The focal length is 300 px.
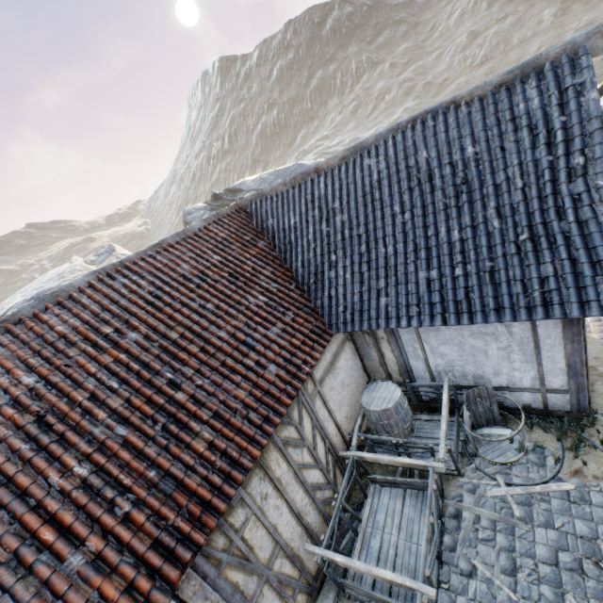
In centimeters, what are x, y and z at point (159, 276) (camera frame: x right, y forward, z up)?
(-283, 601, 50)

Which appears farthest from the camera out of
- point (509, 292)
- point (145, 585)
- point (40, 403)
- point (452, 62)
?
point (452, 62)

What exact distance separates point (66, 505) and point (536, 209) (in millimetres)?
7172

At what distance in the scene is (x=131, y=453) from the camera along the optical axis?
3879mm

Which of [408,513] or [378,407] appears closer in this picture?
[408,513]

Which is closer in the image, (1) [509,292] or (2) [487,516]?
(1) [509,292]

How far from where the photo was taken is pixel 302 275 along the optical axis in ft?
23.2

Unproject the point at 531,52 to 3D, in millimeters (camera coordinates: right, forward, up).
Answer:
(32234, 42188, 34871)

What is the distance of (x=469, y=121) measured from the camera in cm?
515

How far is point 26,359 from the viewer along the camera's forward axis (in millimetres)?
4270

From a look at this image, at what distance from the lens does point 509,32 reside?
48219 millimetres

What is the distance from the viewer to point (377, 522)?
554cm

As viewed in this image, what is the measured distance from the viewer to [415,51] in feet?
216

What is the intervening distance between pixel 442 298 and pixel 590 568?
13.5ft

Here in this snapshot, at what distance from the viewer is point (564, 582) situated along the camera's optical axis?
160 inches

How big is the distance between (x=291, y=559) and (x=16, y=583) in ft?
11.3

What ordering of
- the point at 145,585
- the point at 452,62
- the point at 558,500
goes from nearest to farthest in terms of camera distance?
the point at 145,585
the point at 558,500
the point at 452,62

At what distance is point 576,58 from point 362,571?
26.2ft

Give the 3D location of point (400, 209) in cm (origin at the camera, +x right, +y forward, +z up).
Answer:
(189, 574, 175)

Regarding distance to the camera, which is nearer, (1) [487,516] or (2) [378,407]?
(1) [487,516]

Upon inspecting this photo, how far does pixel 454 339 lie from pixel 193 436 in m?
5.12

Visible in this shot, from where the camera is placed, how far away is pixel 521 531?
470 centimetres

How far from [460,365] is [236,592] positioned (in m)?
5.45
